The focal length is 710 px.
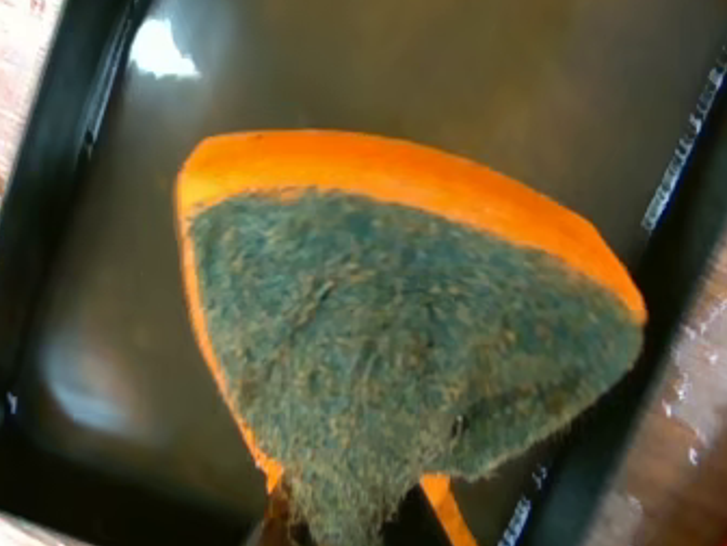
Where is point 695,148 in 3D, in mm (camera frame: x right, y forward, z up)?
(102, 216, 38)

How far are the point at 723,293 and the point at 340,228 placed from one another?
19.8cm

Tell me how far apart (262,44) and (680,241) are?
0.139 m

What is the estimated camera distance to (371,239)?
7.3 centimetres

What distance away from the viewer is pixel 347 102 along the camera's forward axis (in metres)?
0.216

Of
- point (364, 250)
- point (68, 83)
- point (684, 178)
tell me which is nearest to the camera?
point (364, 250)

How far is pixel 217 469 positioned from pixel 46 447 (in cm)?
5.7

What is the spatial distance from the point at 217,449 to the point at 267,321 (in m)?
0.174

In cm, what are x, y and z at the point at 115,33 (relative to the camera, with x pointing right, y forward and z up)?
(-7.5, 20.9, 7.3)

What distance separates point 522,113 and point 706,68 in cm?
5.8

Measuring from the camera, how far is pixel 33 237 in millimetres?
207

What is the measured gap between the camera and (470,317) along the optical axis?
0.074 metres

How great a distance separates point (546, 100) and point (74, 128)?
5.66 inches

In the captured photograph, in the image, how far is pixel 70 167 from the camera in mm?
214

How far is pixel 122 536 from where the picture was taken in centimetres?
21.1

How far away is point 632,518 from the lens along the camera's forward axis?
0.802ft

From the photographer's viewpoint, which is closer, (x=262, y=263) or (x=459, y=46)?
(x=262, y=263)

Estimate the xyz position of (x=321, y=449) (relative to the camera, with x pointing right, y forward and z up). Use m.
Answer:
(-0.005, 0.076, -0.019)

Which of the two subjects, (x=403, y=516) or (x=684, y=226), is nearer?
(x=403, y=516)

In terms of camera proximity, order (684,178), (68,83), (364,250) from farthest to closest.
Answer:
(684,178) > (68,83) > (364,250)

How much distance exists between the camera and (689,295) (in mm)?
198

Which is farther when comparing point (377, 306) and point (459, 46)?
point (459, 46)

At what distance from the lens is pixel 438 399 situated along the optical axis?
0.076 m
